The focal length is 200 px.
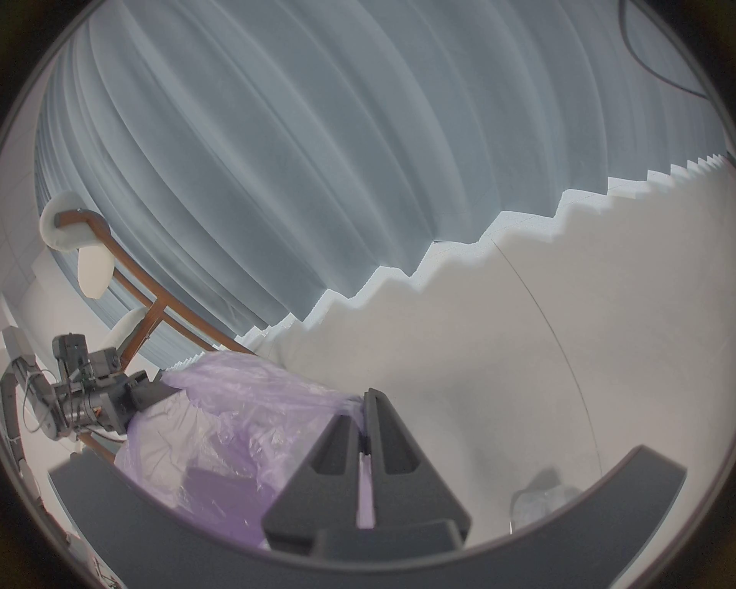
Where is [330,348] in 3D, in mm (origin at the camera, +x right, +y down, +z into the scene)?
(-100, 142, 525)

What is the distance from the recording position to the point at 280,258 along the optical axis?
1.891ft

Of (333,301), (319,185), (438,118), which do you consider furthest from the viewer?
(333,301)

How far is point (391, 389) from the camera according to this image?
13.86 inches

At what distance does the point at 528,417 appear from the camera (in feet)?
0.653

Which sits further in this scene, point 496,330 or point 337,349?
point 337,349

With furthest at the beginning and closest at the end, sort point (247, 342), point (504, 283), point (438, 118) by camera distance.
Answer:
1. point (247, 342)
2. point (504, 283)
3. point (438, 118)

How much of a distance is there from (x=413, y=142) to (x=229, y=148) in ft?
1.276

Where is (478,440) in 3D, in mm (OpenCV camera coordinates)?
(159, 203, 218)

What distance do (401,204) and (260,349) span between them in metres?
0.739

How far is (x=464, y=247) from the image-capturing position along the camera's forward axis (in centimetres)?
50.0

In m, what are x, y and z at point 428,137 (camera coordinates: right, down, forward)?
(0.116, -0.297, 0.301)

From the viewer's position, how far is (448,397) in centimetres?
28.7

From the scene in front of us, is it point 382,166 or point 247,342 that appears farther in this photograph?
point 247,342

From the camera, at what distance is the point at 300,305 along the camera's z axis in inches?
25.20

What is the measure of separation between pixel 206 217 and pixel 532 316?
775 millimetres

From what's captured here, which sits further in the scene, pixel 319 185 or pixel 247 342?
pixel 247 342

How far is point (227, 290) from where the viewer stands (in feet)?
2.083

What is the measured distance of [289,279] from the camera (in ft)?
1.984

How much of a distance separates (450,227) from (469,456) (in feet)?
1.518

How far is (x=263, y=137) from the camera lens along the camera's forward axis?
34.3cm

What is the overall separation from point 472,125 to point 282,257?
0.610 metres

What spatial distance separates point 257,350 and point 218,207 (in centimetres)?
56.5
